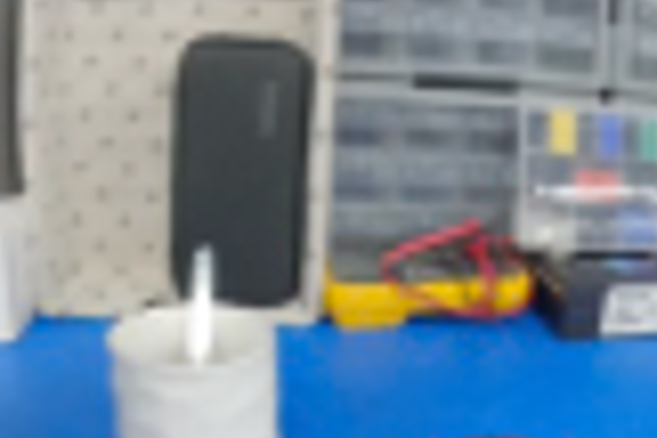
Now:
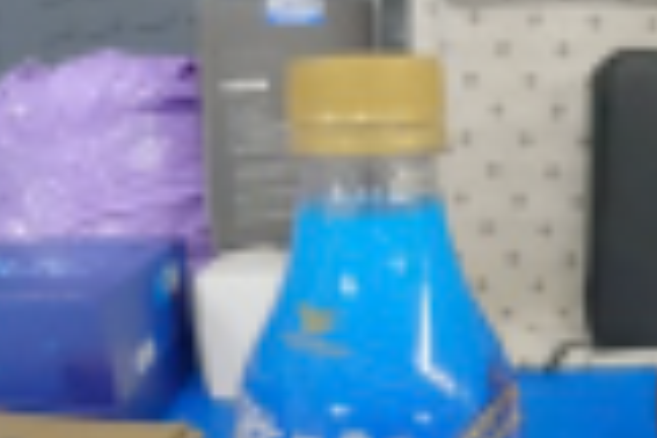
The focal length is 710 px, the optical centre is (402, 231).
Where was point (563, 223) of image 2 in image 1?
[168, 191]
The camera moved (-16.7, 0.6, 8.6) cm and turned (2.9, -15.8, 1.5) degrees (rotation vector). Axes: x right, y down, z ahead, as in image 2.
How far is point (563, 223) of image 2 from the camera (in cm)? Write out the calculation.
Match in image 1: (168, 191)
Lens distortion: too large to triangulate
Depth by eye ≈ 56.8 cm
